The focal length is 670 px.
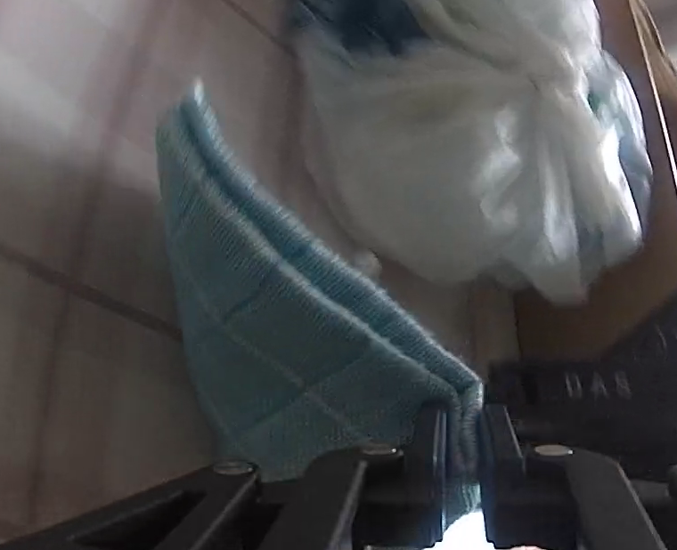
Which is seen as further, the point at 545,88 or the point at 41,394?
the point at 545,88

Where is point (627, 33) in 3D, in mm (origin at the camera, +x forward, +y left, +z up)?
(427, -204, 177)

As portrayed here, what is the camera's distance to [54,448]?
0.527 ft

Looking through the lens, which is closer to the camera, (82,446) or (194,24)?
(82,446)

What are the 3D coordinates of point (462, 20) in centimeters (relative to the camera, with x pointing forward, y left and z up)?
(29.7, -5.6, 12.1)

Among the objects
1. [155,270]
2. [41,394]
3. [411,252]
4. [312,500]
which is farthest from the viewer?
[411,252]

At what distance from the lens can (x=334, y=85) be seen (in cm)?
28.2

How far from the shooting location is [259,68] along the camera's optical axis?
0.269m

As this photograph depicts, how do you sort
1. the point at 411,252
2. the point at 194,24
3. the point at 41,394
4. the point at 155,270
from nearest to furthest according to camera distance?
the point at 41,394
the point at 155,270
the point at 194,24
the point at 411,252

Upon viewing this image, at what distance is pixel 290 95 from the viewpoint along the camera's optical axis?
283mm

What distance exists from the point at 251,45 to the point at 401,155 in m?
0.079

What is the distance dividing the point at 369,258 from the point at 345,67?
3.37 inches

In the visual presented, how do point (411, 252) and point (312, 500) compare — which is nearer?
point (312, 500)

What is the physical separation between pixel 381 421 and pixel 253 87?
167 mm

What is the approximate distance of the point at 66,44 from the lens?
18.9cm

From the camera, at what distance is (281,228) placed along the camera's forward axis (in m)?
0.146

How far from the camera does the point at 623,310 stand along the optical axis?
376mm

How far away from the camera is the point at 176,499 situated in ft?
0.290

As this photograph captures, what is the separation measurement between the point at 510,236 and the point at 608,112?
0.319 feet

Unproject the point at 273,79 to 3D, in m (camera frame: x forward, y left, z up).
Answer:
(0.275, 0.030, 0.082)

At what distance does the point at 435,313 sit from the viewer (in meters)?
0.325

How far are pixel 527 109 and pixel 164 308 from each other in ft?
0.611
